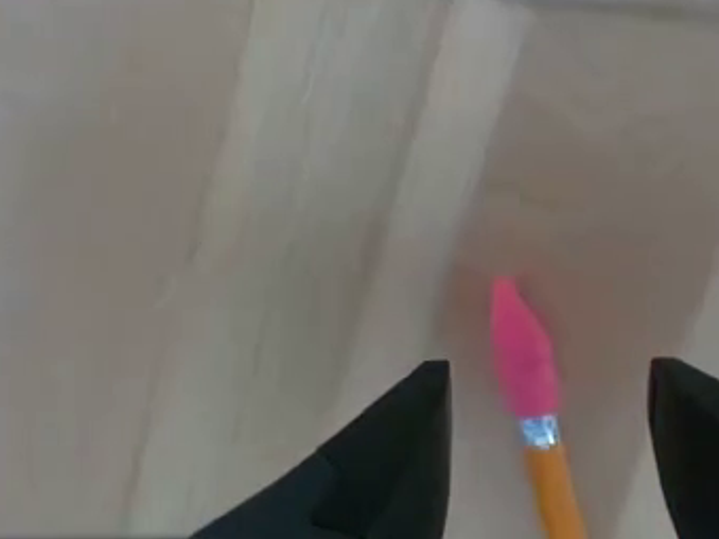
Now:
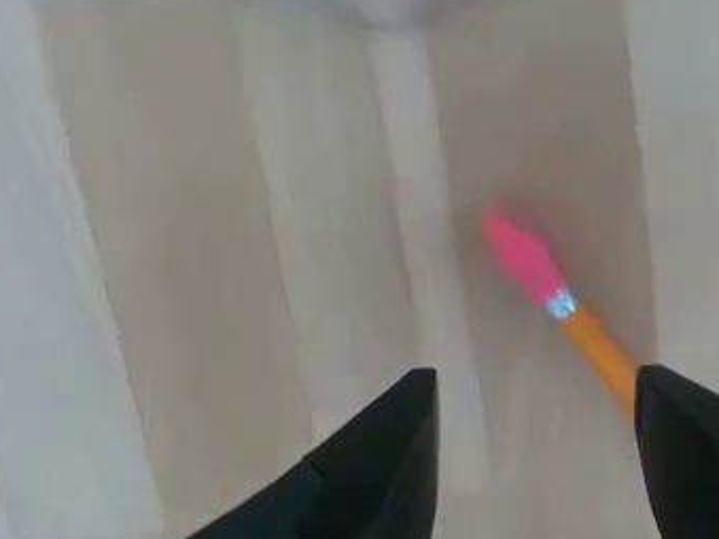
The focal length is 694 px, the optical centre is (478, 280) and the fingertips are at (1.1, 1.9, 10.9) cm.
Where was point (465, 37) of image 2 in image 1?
[576, 48]
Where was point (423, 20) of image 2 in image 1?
out of view
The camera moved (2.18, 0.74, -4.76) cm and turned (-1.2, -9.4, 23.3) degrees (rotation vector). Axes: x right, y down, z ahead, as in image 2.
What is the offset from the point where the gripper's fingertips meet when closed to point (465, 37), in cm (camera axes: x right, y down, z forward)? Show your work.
In image 1: (576, 48)
Lens distortion: small
Corrected for the turn = (576, 48) rotated by (1.2, 9.4, -23.3) degrees = (586, -18)
Shift in x = 586 - 465 = 121 px
Pixels from centre = 586 - 478 = 108 px
Depth = (focal length × move right - pixels from centre × move ahead) / shift = (694 × 2.18 - 108 × (-4.76)) / 121 = (1512.92 - (-514.08)) / 121 = 2027 / 121 = 16.8 cm
Right of the camera = (x - centre x) × depth / focal length = (465 - 478) × 16.8 / 694 = -0.3 cm
Down from the camera = (y - centre y) × depth / focal length = (37 - 280) × 16.8 / 694 = -5.9 cm
From the fingertips = (right, down, depth) - fingertips = (-0.3, -5.9, 16.8) - (1.1, 1.9, 10.9) = (-1.4, -7.8, 5.9) cm
Between the fingers? no
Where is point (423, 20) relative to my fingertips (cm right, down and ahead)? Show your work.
In image 1: out of view, so can't triangulate
Estimated depth ≈ 16.7 cm
Right of the camera = (x - centre x) × depth / focal length = (423 - 478) × 16.7 / 694 = -1.3 cm
Down from the camera = (y - centre y) × depth / focal length = (20 - 280) × 16.7 / 694 = -6.3 cm
From the fingertips = (right, down, depth) - fingertips = (-1.3, -6.3, 16.7) - (1.1, 1.9, 10.9) = (-2.4, -8.2, 5.8) cm
Between the fingers? no
